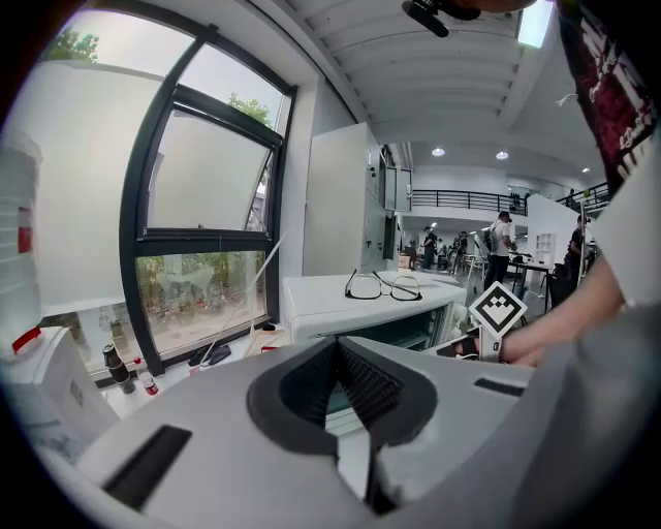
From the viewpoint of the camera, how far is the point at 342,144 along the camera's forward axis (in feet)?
2.792

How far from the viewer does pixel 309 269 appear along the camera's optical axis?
3.416 feet

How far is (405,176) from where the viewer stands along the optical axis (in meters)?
1.257

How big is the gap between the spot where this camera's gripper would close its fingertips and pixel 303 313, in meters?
0.111

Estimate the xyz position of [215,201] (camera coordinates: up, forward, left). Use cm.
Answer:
(42.4, 92.5, 84.8)

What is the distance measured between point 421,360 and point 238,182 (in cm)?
137.9

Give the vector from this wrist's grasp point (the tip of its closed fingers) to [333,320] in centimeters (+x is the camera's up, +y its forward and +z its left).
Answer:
(-2.6, 8.9, 0.8)

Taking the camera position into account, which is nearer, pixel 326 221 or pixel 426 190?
pixel 326 221

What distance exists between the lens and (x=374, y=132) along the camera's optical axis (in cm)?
184.0

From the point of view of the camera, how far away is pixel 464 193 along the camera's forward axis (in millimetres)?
4974

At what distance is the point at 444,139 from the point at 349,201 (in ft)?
6.252

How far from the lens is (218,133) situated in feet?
2.304

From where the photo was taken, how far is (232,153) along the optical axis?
0.858 metres

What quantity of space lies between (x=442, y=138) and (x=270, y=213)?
7.487 feet

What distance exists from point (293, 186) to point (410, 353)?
1198mm

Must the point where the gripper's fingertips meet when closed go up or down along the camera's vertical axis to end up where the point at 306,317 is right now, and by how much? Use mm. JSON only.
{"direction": "down", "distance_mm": 22}

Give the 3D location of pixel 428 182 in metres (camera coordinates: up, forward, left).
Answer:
(3.372, 5.665, -4.059)

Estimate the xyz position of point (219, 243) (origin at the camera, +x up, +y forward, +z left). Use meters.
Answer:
(0.104, 0.797, 0.670)

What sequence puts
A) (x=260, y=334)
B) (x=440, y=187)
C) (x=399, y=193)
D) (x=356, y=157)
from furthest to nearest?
1. (x=440, y=187)
2. (x=399, y=193)
3. (x=260, y=334)
4. (x=356, y=157)

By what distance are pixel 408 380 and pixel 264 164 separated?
4.795 ft

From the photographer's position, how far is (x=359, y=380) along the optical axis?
0.238 feet

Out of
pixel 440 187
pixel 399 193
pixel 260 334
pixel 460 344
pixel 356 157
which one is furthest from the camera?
pixel 440 187

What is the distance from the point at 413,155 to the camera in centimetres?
548.8

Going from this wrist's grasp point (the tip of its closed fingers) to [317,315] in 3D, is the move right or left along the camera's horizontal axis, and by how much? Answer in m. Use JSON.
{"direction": "left", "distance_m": 0.029}

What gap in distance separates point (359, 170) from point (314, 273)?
0.691 m

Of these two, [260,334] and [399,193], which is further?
[399,193]

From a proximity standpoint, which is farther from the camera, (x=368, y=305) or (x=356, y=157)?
(x=356, y=157)
